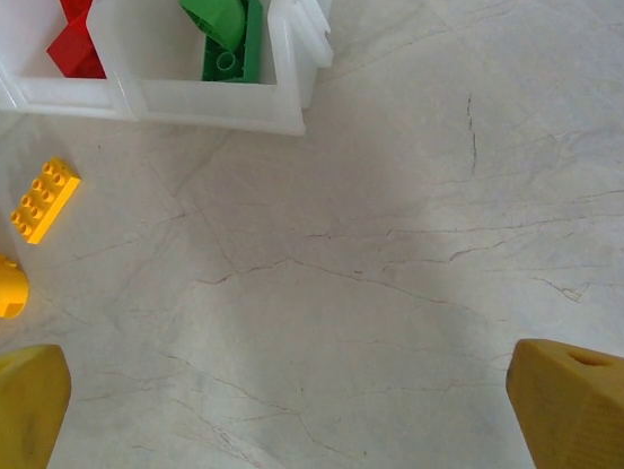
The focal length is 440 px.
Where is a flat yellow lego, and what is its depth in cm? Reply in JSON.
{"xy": [45, 198], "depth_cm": 34.2}
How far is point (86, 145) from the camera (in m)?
0.352
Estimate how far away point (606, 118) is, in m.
0.215
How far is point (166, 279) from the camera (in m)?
0.297
